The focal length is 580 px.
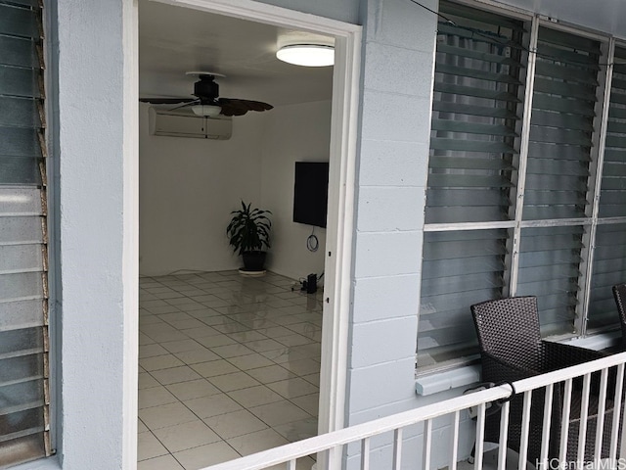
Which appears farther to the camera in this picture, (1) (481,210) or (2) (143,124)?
(2) (143,124)

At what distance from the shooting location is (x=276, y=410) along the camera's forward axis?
3.62m

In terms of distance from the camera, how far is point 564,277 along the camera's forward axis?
3.51 meters

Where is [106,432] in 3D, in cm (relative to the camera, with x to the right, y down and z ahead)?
(-70, 67, 198)

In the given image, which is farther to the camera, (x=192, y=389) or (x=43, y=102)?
(x=192, y=389)

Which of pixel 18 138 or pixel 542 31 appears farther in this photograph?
pixel 542 31

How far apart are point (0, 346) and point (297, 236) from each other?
5889mm

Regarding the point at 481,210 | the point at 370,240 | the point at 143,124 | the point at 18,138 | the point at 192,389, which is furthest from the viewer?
the point at 143,124

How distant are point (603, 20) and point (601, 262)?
151 cm

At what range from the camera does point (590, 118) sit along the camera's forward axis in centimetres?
341

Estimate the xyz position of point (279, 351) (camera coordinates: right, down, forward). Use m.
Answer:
(-0.28, 0.95, 4.78)

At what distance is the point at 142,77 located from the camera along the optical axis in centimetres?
559

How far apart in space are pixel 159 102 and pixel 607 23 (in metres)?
3.97

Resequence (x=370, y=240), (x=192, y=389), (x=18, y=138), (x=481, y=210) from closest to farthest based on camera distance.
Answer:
1. (x=18, y=138)
2. (x=370, y=240)
3. (x=481, y=210)
4. (x=192, y=389)

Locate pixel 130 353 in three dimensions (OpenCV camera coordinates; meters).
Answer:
(-0.64, 0.41, 2.04)

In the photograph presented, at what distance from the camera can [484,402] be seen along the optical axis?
1.75 m

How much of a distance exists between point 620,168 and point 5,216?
3438mm

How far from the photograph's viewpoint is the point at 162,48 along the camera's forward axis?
4.23 meters

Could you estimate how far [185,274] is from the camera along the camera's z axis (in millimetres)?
7887

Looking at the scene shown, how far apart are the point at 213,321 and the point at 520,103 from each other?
11.8 feet

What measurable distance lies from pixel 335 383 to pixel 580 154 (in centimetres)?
203

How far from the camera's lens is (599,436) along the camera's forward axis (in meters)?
2.14

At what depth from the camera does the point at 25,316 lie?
74.4 inches
